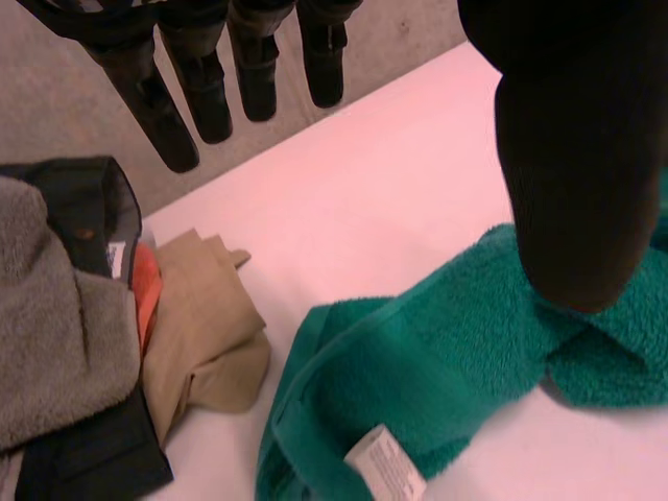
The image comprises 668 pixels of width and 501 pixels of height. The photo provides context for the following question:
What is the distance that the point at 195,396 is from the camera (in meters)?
0.279

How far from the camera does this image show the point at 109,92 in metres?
0.536

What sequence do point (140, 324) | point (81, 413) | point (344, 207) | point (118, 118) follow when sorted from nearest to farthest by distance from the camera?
point (81, 413)
point (140, 324)
point (344, 207)
point (118, 118)

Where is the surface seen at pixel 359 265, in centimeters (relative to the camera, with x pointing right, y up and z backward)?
(2.2, -1.0, -36.4)

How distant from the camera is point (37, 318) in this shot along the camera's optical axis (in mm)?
269

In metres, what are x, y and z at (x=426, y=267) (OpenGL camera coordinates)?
(0.076, -0.011, -0.342)

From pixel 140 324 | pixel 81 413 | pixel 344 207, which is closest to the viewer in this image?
pixel 81 413

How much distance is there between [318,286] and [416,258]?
0.088 metres

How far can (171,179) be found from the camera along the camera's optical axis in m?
0.621

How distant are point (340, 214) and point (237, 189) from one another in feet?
0.688

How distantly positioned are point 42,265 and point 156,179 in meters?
0.330

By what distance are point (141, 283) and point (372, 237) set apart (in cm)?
20.9

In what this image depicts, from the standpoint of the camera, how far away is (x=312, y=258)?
0.392 m

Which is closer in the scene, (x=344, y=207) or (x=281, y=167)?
(x=344, y=207)

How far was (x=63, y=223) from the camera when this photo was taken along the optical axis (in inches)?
15.38

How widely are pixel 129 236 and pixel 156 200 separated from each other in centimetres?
20.7

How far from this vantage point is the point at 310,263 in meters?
0.388

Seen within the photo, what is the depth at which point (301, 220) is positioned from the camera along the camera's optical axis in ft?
1.481

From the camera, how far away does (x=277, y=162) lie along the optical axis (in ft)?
1.980

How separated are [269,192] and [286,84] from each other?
0.699ft

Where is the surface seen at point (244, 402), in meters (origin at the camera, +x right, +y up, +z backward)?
(-0.063, -0.103, -0.285)

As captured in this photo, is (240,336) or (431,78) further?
(431,78)
